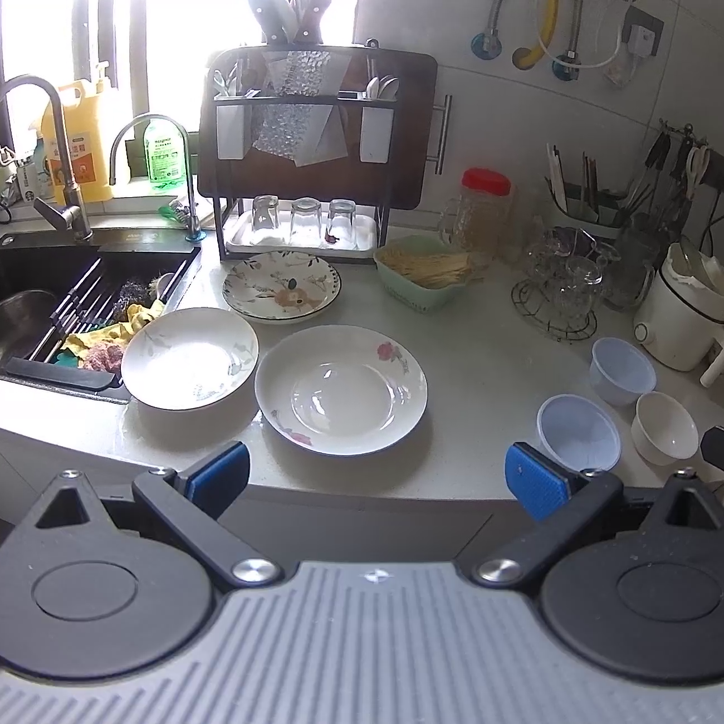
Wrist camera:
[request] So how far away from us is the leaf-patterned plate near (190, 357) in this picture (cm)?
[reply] The camera is 54.0 cm from the leaf-patterned plate near (190, 357).
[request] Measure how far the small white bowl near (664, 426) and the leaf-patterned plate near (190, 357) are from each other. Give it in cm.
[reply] I'd say 70.3 cm.
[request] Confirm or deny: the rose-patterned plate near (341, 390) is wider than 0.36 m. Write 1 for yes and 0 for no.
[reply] 0
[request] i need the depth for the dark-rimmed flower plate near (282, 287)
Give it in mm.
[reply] Roughly 666 mm from the viewpoint.
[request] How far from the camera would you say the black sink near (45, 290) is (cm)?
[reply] The black sink near (45, 290) sits about 78.4 cm away.
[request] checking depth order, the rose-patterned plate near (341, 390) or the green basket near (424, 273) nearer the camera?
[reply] The rose-patterned plate is in front.
